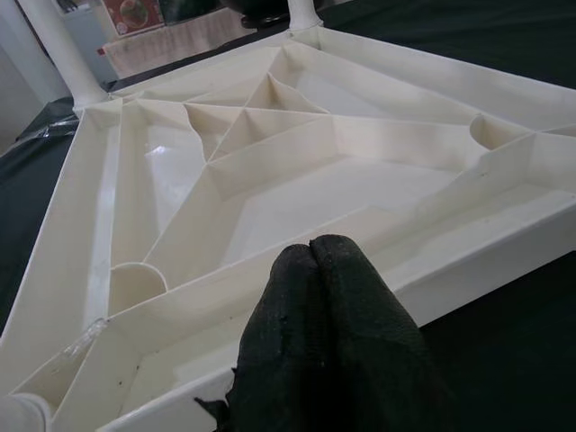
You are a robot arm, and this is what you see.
Comparing the point at (348, 292) with the point at (295, 169), the nearer to the camera is the point at (348, 292).
From where the picture was taken, the point at (236, 161) is about 23.0 centimeters away.
Relative to the camera, the point at (436, 162) sits at a depth of 20.1 centimeters.
From the lens, the point at (503, 302) is about 14.2 centimeters away.
